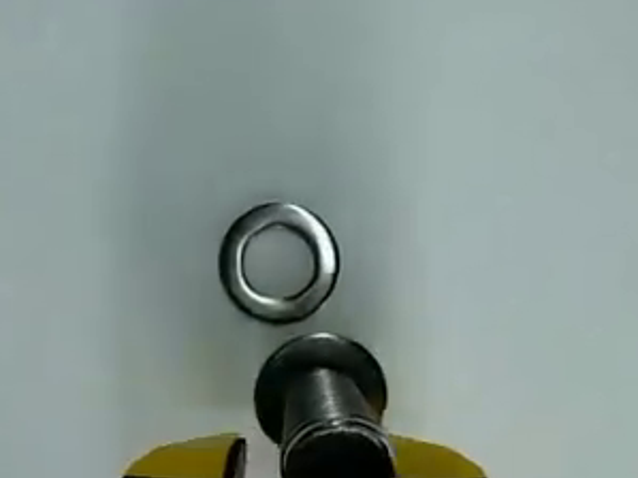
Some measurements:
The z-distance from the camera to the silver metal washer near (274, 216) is 0.145 meters.
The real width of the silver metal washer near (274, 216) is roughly 0.037 meters.
